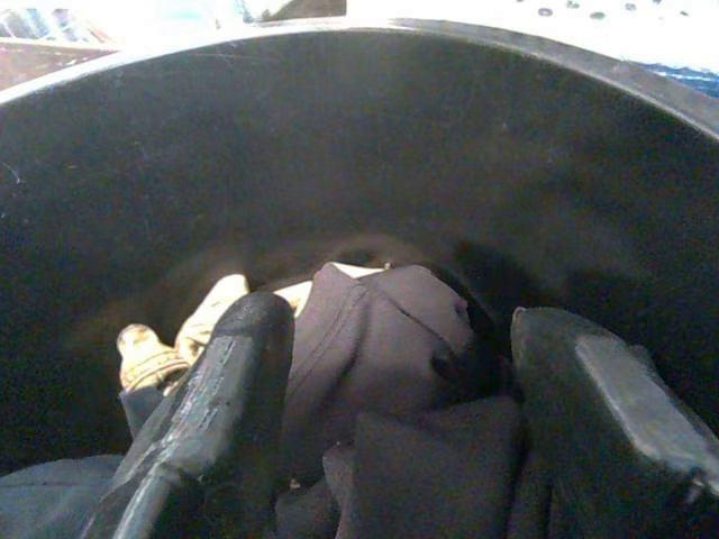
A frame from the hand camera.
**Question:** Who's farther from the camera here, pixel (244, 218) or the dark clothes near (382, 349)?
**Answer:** pixel (244, 218)

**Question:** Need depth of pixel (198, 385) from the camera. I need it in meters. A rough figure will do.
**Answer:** 0.07 meters

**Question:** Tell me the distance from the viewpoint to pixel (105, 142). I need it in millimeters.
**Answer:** 204 millimeters

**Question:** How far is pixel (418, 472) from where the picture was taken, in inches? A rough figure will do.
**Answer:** 5 inches

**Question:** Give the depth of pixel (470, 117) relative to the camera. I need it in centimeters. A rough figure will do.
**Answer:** 17 centimeters

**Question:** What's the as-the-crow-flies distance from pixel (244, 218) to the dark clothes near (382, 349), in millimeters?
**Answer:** 109 millimeters

